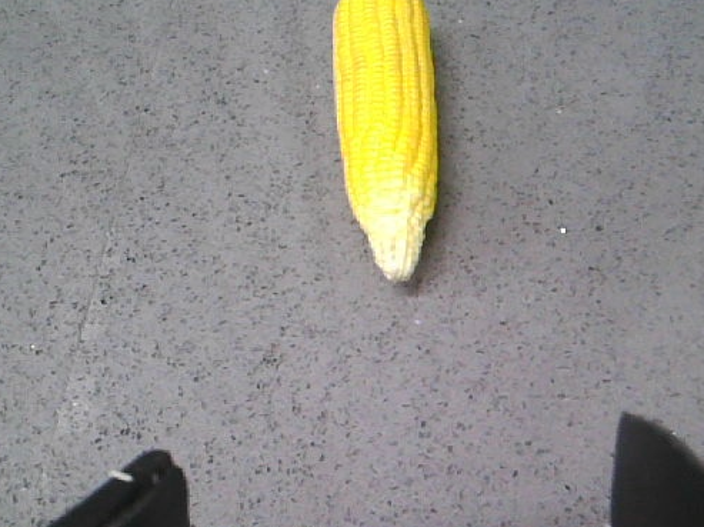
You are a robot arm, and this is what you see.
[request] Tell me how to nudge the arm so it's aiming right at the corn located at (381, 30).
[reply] Jog 1.0 cm left and 7.5 cm up.
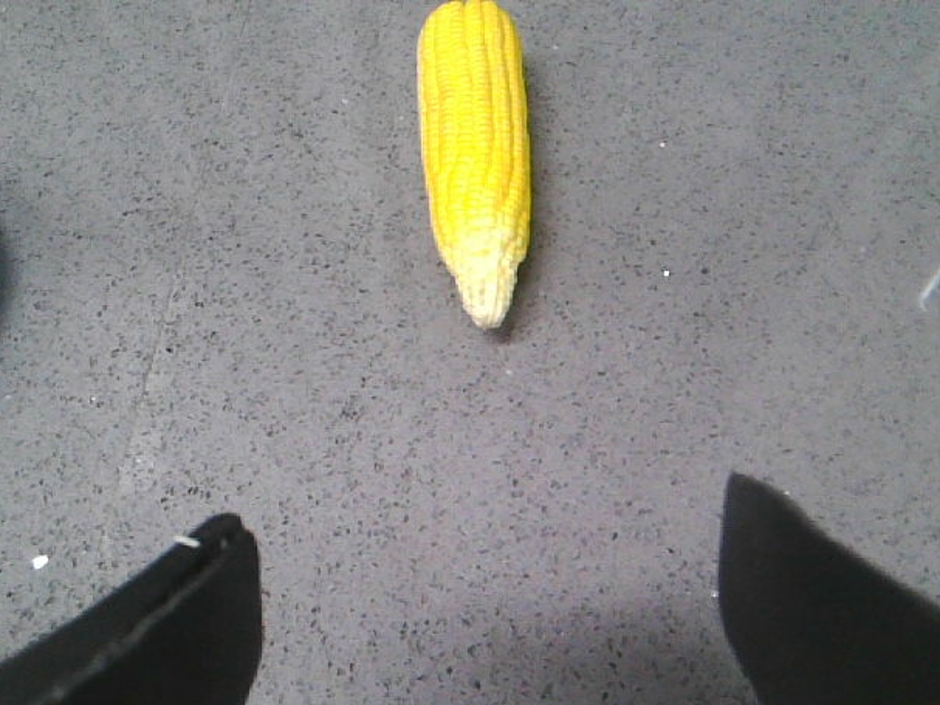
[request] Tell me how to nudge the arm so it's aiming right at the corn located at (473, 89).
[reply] Jog 0.8 cm left and 6.2 cm up.
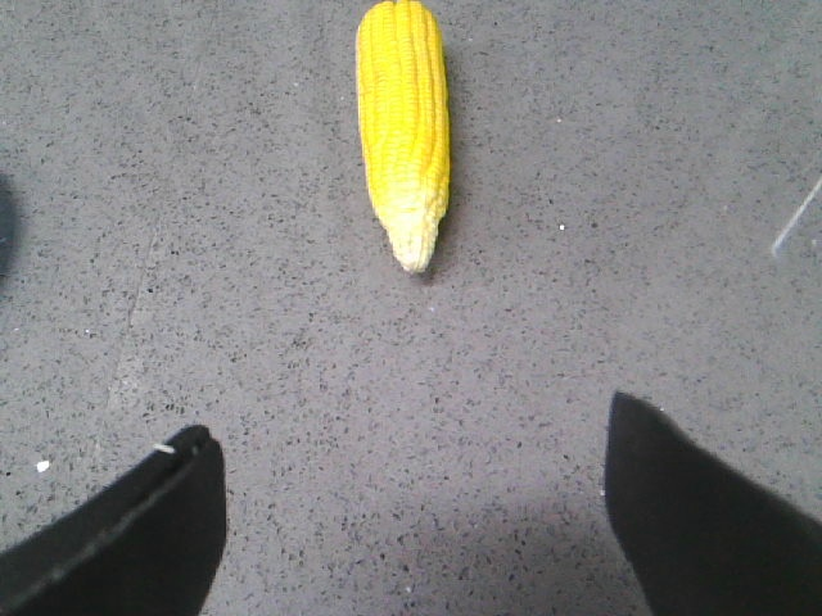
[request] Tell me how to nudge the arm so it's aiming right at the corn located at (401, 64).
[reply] Jog 0.8 cm left and 6.6 cm up.
